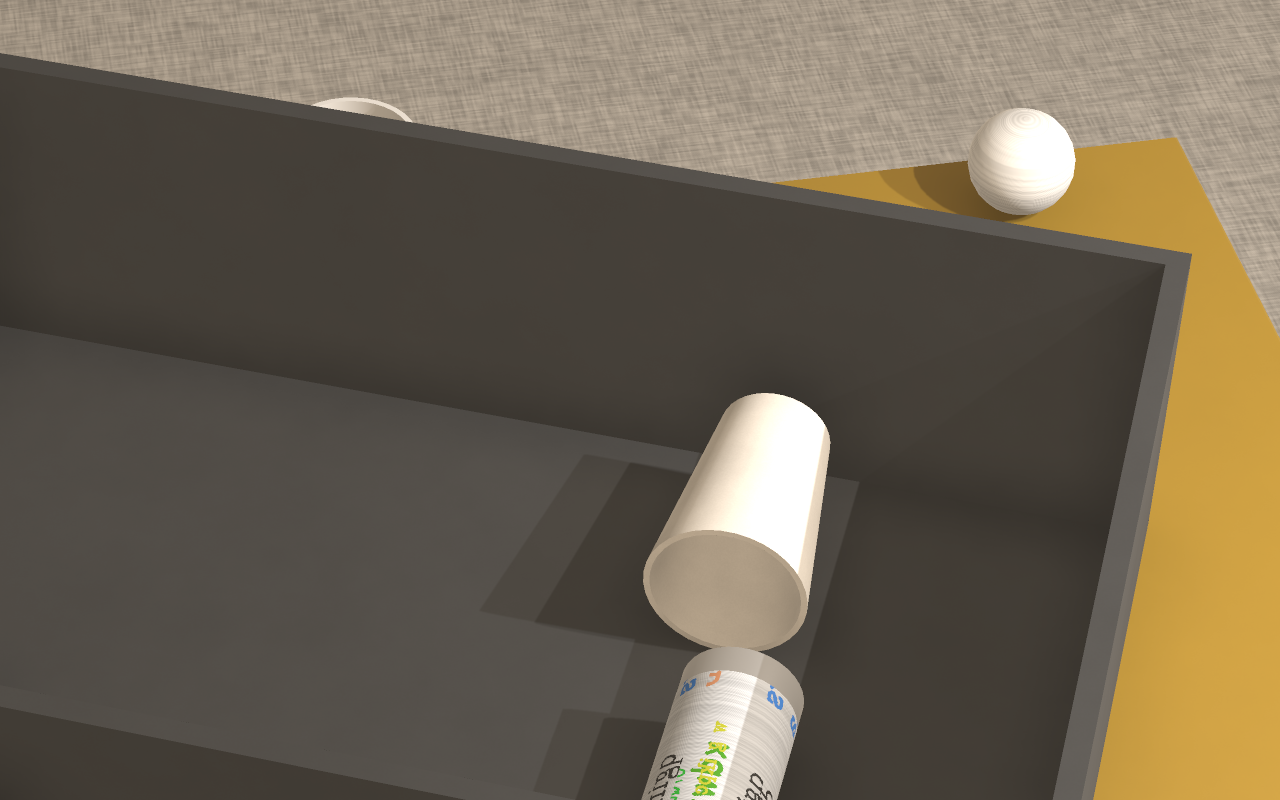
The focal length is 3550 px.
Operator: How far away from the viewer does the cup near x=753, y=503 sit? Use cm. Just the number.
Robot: 161
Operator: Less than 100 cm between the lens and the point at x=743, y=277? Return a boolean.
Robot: False
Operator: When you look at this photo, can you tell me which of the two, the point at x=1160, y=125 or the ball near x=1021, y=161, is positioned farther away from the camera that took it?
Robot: point at x=1160, y=125
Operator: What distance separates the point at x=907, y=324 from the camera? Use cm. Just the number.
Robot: 166
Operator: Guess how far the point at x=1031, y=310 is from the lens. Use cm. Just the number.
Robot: 164
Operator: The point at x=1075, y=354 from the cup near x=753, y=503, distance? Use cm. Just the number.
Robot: 17
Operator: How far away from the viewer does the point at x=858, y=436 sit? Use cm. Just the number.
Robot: 171
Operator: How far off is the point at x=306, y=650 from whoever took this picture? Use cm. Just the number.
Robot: 164
